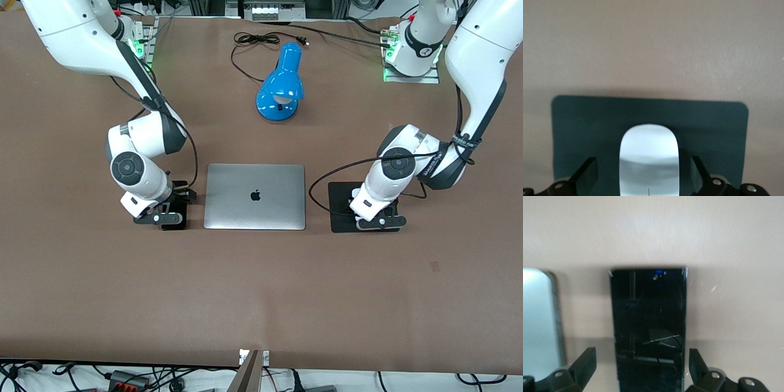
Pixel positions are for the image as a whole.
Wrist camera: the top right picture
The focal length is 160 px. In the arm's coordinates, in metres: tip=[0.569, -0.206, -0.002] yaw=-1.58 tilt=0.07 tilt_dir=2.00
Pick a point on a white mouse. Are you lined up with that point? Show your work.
White mouse: at (648, 156)
Spot straight below the gripper: (644, 159)
Offset right in the picture ≈ 0.005 m
Offset up in the picture ≈ 0.008 m
Picture right, in the arm's axes = (cos(yaw), sin(yaw)) = (cos(-1.58), sin(-1.58)) = (-0.009, -1.000)
Picture up, in the arm's axes = (-sin(yaw), cos(yaw)) = (1.000, -0.009)
Move = offset right * picture right + offset up * picture up = 0.005 * (-0.009, -1.000) + 0.008 * (1.000, -0.009) = (0.008, -0.005) m
New position = tip + move = (0.569, -0.206) + (0.008, -0.005) = (0.577, -0.211) m
Length of the move = sqrt(0.008^2 + (-0.005)^2) = 0.009 m
Lined up (within 0.02 m)? 0.009 < 0.02, so yes
